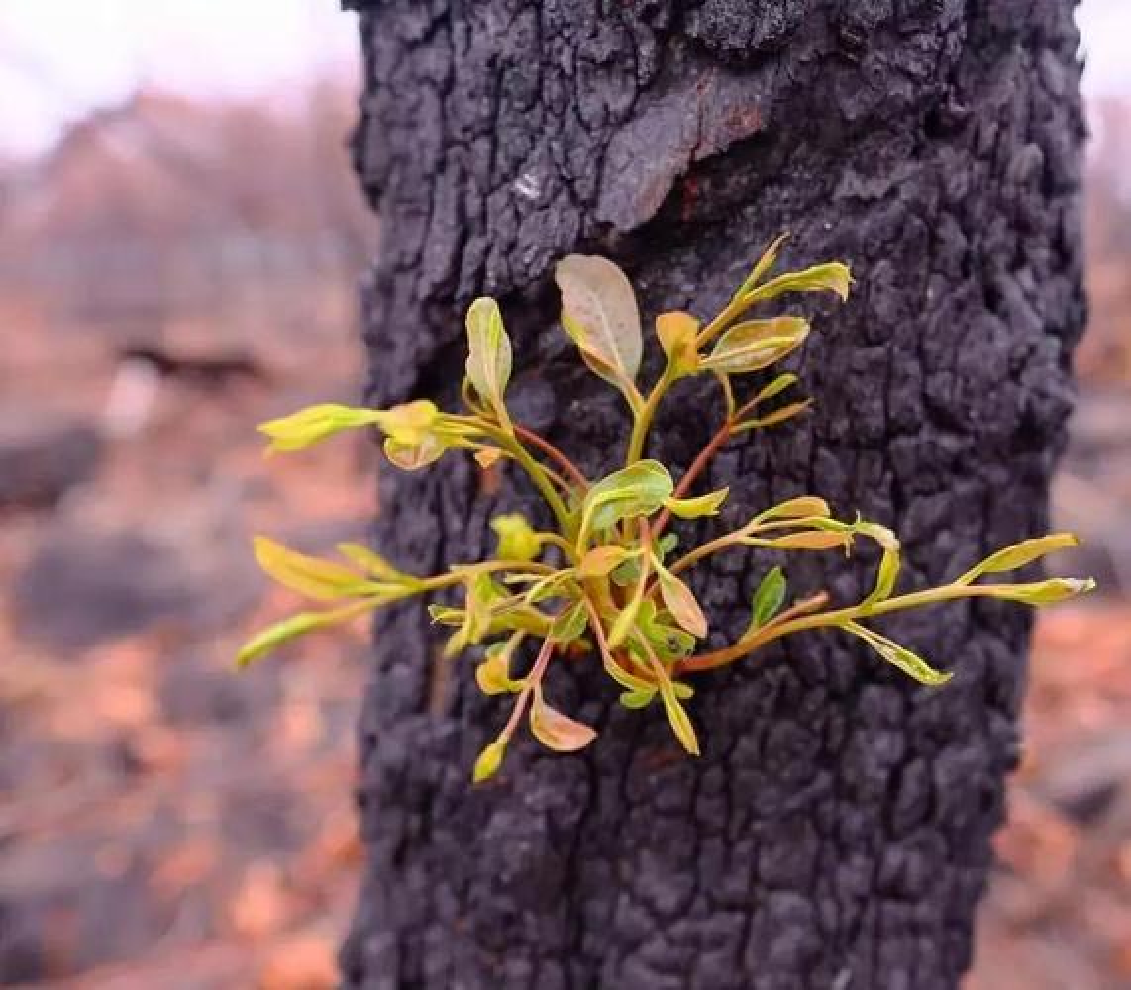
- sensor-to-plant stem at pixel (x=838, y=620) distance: 31 cm.
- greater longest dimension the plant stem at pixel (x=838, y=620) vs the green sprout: The green sprout.
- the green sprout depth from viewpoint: 30 cm.
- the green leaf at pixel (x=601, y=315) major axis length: 3 cm.
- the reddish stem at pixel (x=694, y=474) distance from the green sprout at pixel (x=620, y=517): 4 cm.
